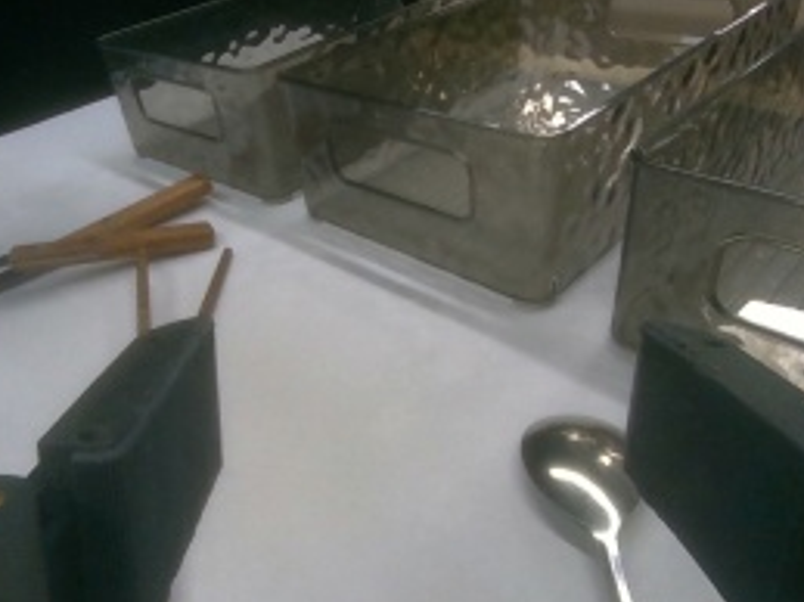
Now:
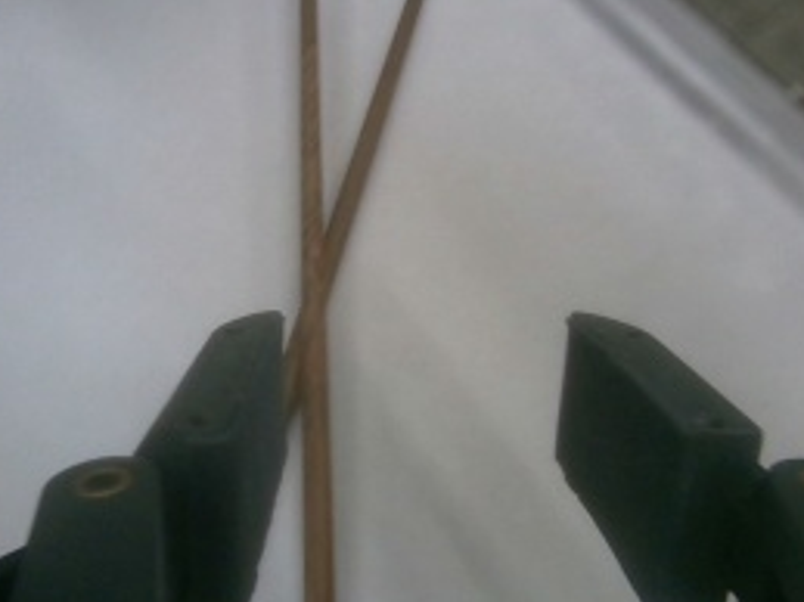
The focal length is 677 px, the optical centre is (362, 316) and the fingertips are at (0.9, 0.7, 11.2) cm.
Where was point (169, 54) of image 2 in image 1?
[53, 341]
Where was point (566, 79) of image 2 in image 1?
[319, 298]
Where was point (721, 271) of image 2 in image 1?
[431, 373]
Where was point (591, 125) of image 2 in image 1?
[338, 317]
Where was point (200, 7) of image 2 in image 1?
[75, 313]
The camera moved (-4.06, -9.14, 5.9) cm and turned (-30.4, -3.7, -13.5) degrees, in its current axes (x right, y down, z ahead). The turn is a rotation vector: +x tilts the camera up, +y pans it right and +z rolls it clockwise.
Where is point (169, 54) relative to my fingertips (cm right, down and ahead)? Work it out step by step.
In image 1: (53, 341)
Lens distortion: small
With the camera's turn undone = (53, 341) rotated by (30.4, 3.7, 13.5) degrees = (109, -124)
Parallax in y = -124 - 54 = -178 px
Pixels from centre = -124 - 316 = -440 px
Depth = (focal length * move down - pixels from centre * move ahead) / parallax = (677 * (-9.14) - (-440) * 5.9) / (-178) = (-6187.78 - (-2596)) / (-178) = -3591.78 / (-178) = 20.2 cm
Right of the camera = (x - centre x) * depth / focal length = (169 - 362) * 20.2 / 677 = -5.8 cm
Down from the camera = (y - centre y) * depth / focal length = (54 - 316) * 20.2 / 677 = -7.8 cm
From the fingertips = (right, down, depth) - fingertips = (-5.8, -7.8, 20.2) - (0.9, 0.7, 11.2) = (-6.7, -8.5, 9.0) cm
Between the fingers? no
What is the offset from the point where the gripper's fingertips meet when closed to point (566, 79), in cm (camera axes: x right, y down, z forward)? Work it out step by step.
In image 1: (319, 298)
Lens distortion: small
With the camera's turn undone = (319, 298) rotated by (30.4, 3.7, 13.5) degrees = (414, -108)
Parallax in y = -108 - 79 = -187 px
Pixels from centre = -108 - 316 = -424 px
Depth = (focal length * move down - pixels from centre * move ahead) / parallax = (677 * (-9.14) - (-424) * 5.9) / (-187) = (-6187.78 - (-2501.6)) / (-187) = -3686.18 / (-187) = 19.7 cm
Right of the camera = (x - centre x) * depth / focal length = (566 - 362) * 19.7 / 677 = 5.9 cm
Down from the camera = (y - centre y) * depth / focal length = (79 - 316) * 19.7 / 677 = -6.9 cm
From the fingertips = (right, down, depth) - fingertips = (5.9, -6.9, 19.7) - (0.9, 0.7, 11.2) = (5.0, -7.6, 8.5) cm
Between the fingers? no
